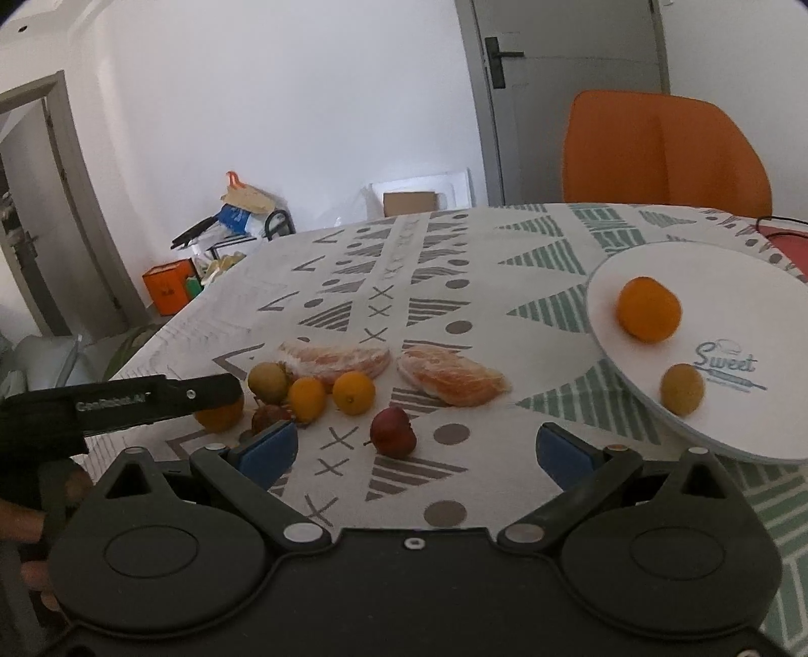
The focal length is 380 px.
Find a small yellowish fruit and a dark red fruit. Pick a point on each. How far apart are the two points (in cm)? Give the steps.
Small yellowish fruit: at (682, 389), depth ≈ 15.1 cm
Dark red fruit: at (393, 432), depth ≈ 18.1 cm
Gap across the image ≈ 14.4 cm
Depth gap = 18.1 - 15.1 = 3.0 cm
Straight-line distance = √(gap across the image² + depth gap²) = √(14.4² + 3.0²) = 14.7 cm
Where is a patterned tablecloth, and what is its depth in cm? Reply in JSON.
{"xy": [354, 263], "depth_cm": 39.3}
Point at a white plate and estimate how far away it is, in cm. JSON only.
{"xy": [733, 314], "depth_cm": 20.0}
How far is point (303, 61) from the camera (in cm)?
134.3
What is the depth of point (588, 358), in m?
0.214
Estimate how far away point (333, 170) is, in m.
1.654
